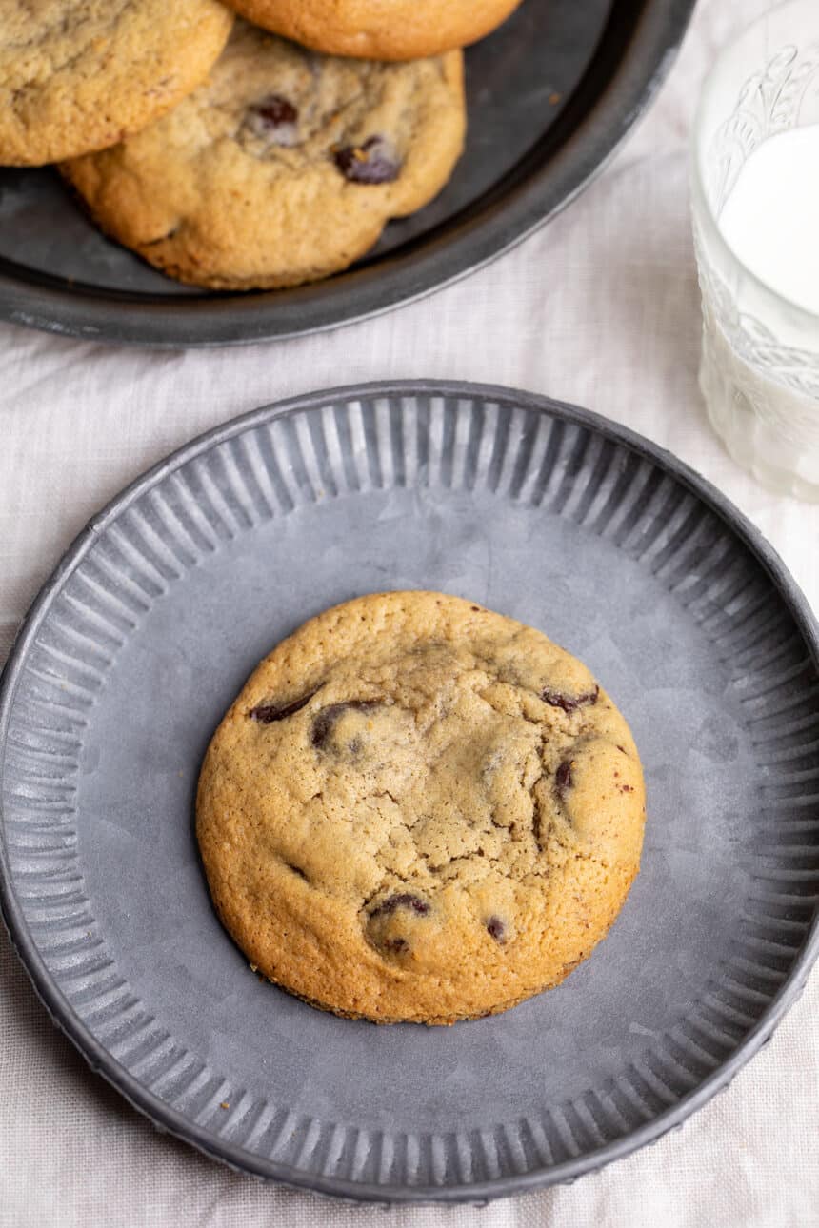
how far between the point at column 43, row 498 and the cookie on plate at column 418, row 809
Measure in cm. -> 12.9 cm
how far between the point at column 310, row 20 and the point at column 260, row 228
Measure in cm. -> 4.9 cm
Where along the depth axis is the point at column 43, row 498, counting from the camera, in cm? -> 48.0 cm
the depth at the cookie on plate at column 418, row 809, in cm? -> 41.8 cm
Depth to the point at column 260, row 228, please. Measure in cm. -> 46.8 cm
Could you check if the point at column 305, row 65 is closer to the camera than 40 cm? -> no
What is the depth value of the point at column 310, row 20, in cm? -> 45.0 cm
